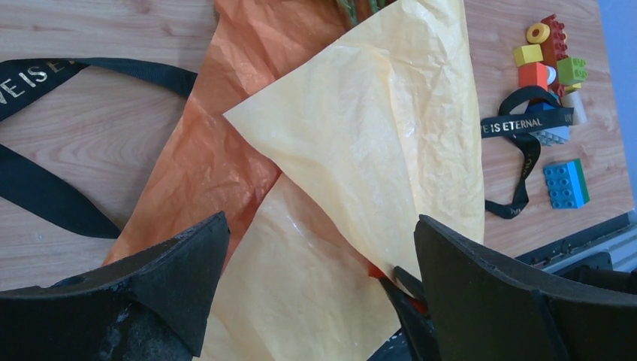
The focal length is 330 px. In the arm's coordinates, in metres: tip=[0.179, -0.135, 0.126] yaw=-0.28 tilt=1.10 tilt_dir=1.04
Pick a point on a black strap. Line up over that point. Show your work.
Black strap: at (31, 188)
Where the gripper would land: (255, 225)
Error right in the picture ~ -0.135 m
Error up in the picture ~ 0.018 m
Picture right, in the arm's axes = (cos(yaw), sin(yaw)) = (cos(-0.28), sin(-0.28)) = (0.961, -0.276)
Picture up, in the arm's axes = (-sin(yaw), cos(yaw)) = (0.276, 0.961)
Move = error right * picture right + error up * picture up = -0.135 * (0.961, -0.276) + 0.018 * (0.276, 0.961) = (-0.125, 0.055) m
Target = tip + move = (0.179, -0.135) + (-0.125, 0.055) = (0.054, -0.080) m
Length of the move = sqrt((-0.125)**2 + 0.055**2) = 0.137 m
Lined up before the move (within 0.02 m)? 0.137 >= 0.02, so no
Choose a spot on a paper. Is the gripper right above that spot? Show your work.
Paper: at (363, 124)
Where the gripper would land: (255, 225)
Error right in the picture ~ 0.069 m
Error up in the picture ~ 0.077 m
Picture right, in the arm's axes = (cos(yaw), sin(yaw)) = (cos(-0.28), sin(-0.28)) = (0.961, -0.276)
Picture up, in the arm's axes = (-sin(yaw), cos(yaw)) = (0.276, 0.961)
Move = error right * picture right + error up * picture up = 0.069 * (0.961, -0.276) + 0.077 * (0.276, 0.961) = (0.088, 0.055) m
Target = tip + move = (0.179, -0.135) + (0.088, 0.055) = (0.267, -0.080) m
Length of the move = sqrt(0.088**2 + 0.055**2) = 0.104 m
Lined up (within 0.02 m)? 0.104 >= 0.02, so no
